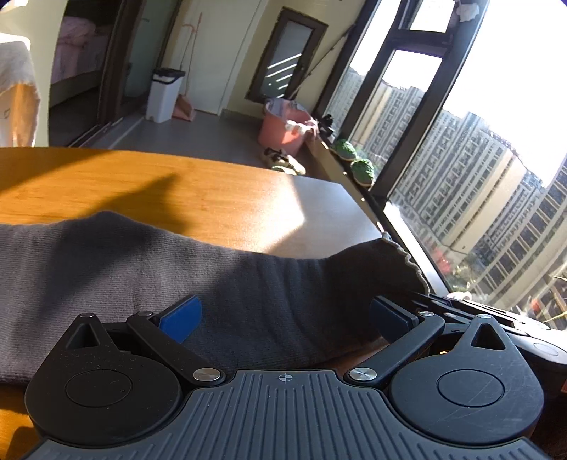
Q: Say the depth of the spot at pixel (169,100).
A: ~1.67 m
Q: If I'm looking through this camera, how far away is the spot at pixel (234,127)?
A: ~2.12 m
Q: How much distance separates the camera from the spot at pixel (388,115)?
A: ~1.51 m
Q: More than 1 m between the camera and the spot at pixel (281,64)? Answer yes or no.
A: yes
